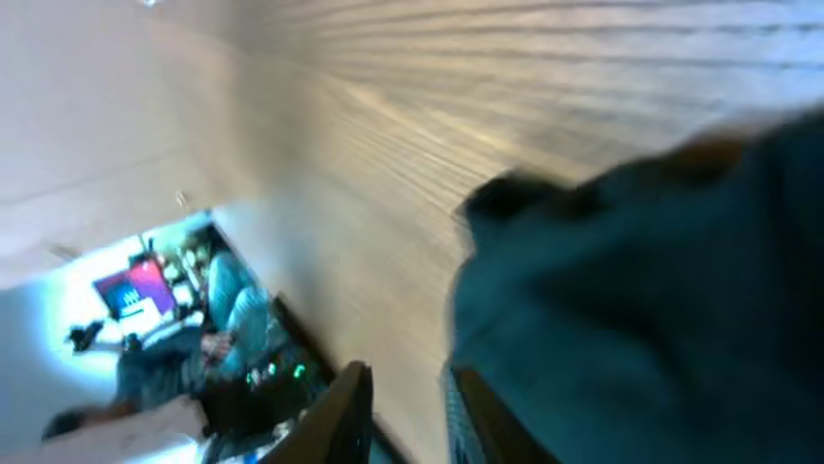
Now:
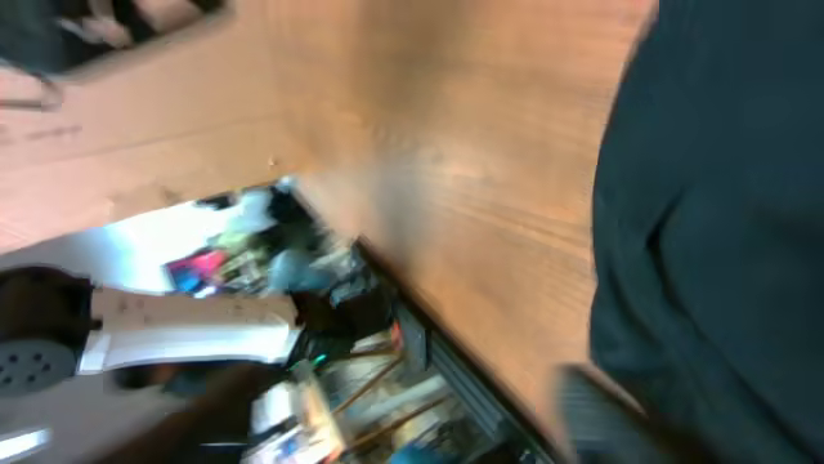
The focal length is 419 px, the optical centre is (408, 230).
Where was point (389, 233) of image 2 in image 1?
[302, 302]
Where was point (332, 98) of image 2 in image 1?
[227, 151]
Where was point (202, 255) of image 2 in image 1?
[140, 265]
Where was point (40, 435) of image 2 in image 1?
out of view
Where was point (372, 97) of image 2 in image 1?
[261, 168]
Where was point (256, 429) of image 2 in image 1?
on the gripper
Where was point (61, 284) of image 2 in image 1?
moved
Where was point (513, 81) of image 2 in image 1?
[382, 218]
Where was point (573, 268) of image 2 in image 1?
hidden
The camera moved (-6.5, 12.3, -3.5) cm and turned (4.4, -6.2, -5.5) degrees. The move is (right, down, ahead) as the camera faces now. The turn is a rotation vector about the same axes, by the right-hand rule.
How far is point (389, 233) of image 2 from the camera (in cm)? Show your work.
Match in image 1: (302, 302)
Lens distortion: small
Corrected for the turn = (302, 302) rotated by (-4.4, 6.2, 5.5) degrees = (340, 325)
Disparity in y = 325 - 233 = 92 px
Pixels from centre = 325 - 230 = 95 px
Depth = (focal length × move down - pixels from centre × move ahead) / disparity = (419 × 12.3 - 95 × (-3.5)) / 92 = (5153.7 - (-332.5)) / 92 = 5486.2 / 92 = 59.6 cm
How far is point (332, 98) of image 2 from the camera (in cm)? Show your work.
Match in image 1: (227, 151)
Lens distortion: small
Corrected for the turn = (227, 151) rotated by (-4.4, 6.2, 5.5) degrees = (287, 172)
Disparity in y = 172 - 98 = 74 px
Pixels from centre = 172 - 230 = -58 px
Depth = (focal length × move down - pixels from centre × move ahead) / disparity = (419 × 12.3 - (-58) × (-3.5)) / 74 = (5153.7 - 203) / 74 = 4950.7 / 74 = 66.9 cm
